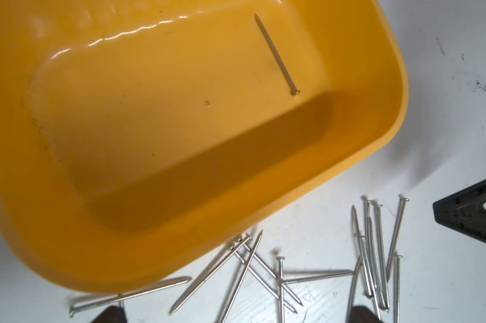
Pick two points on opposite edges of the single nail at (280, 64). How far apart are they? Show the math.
Actual size ≈ 7.3 cm
Endpoints: (254, 16), (297, 94)
Size in the image = √((297 - 254)² + (94 - 16)²) = 89 px
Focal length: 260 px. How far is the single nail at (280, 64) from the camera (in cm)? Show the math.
Distance = focal length × actual size / size in the image = 260 × 7.3 / 89 = 21.3 cm
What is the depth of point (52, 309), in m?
0.16
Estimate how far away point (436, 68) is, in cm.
28.0
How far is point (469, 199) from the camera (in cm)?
16.7
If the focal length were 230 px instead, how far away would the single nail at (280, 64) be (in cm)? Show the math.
Distance = focal length × actual size / size in the image = 230 × 7.3 / 89 = 18.9 cm
